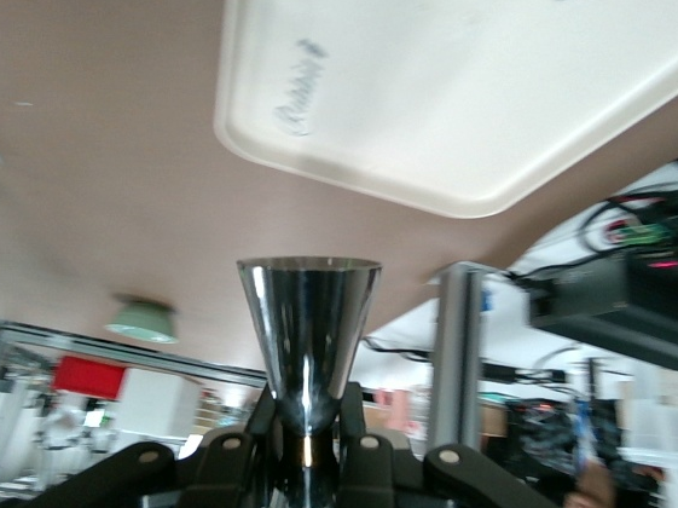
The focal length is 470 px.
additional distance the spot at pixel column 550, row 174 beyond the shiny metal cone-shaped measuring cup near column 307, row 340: 18.6 centimetres
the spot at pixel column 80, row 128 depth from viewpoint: 37.1 centimetres
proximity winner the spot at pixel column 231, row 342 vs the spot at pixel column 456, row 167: the spot at pixel column 456, row 167
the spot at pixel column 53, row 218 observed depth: 56.6 centimetres
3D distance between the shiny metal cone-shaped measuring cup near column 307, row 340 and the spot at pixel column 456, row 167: 24.7 centimetres
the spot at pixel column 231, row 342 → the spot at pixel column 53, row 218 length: 68.8 centimetres
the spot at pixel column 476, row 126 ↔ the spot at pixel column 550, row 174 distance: 6.4 centimetres
